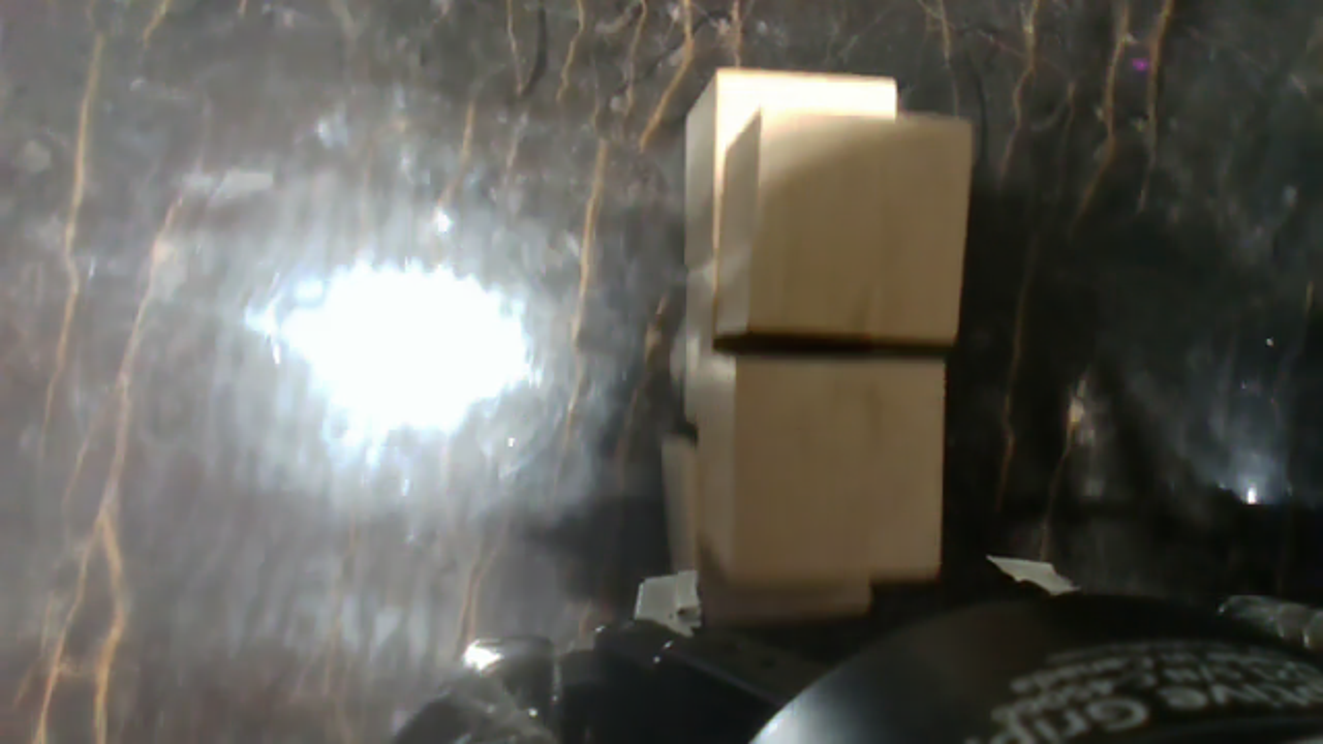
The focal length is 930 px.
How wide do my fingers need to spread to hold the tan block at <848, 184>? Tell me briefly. Looks like 5.8 cm.
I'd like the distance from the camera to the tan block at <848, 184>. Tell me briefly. It's 20.5 cm away.
